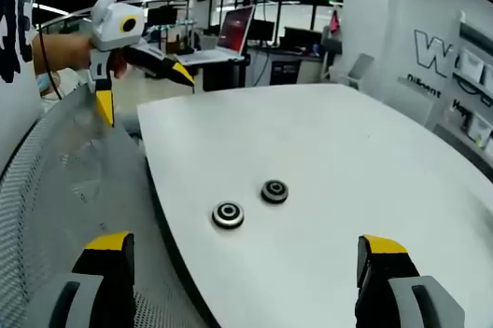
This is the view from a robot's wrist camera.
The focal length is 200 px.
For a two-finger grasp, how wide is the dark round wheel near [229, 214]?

roughly 4.2 cm

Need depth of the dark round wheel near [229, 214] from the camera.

About 25.2 cm.

